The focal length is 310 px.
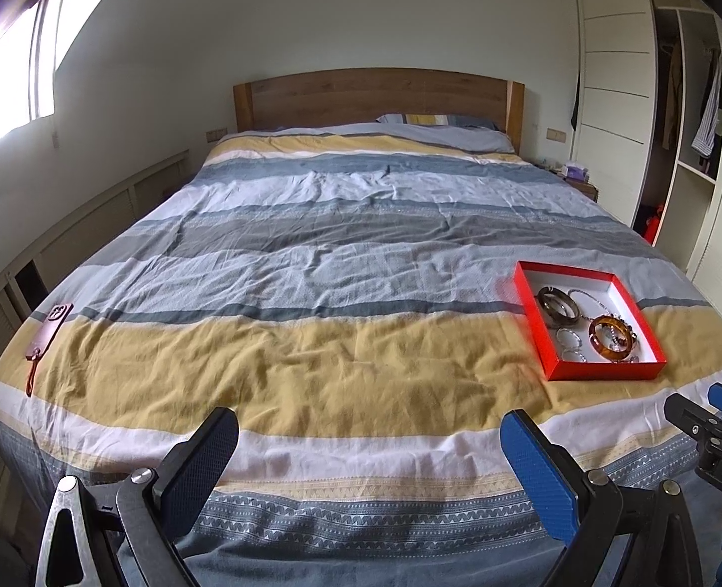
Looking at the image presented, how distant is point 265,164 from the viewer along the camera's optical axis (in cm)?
122.0

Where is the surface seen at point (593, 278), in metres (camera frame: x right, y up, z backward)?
(0.394, 0.035, -0.418)

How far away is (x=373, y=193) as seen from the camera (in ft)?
2.632

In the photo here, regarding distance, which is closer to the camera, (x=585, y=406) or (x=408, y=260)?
(x=585, y=406)

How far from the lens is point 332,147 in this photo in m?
1.378

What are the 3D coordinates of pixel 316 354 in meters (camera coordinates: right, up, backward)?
(-0.048, -0.066, -0.328)

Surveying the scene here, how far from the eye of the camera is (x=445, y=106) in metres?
1.613

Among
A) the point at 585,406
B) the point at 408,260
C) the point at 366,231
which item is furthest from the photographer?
the point at 366,231

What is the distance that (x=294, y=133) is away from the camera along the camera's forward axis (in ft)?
4.816

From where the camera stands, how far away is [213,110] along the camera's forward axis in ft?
5.482

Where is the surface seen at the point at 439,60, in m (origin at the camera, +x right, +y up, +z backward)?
(0.466, 1.465, -1.471)

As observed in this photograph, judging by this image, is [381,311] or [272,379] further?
[381,311]

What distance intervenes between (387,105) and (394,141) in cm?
46.0

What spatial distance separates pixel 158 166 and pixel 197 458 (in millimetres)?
2100

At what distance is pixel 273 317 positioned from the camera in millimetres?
401

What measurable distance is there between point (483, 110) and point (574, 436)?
1.979 meters

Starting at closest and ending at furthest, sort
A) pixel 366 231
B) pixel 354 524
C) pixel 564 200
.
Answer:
pixel 354 524
pixel 366 231
pixel 564 200

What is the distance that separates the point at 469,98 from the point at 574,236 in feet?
4.804

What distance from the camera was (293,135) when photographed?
1.456 m

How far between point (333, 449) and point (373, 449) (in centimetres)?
3.4

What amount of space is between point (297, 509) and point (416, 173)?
1038 mm

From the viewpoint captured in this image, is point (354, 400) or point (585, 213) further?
point (585, 213)

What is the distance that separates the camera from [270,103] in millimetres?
1637
